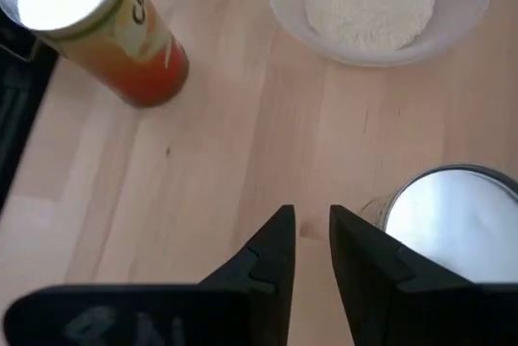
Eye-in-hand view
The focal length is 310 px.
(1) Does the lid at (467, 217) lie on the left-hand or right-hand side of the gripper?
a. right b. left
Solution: a
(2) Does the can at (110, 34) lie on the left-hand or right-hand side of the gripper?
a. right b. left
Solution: b
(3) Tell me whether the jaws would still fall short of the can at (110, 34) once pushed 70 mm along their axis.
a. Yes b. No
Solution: a
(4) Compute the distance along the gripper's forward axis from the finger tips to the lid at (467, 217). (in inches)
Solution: 0.5 in
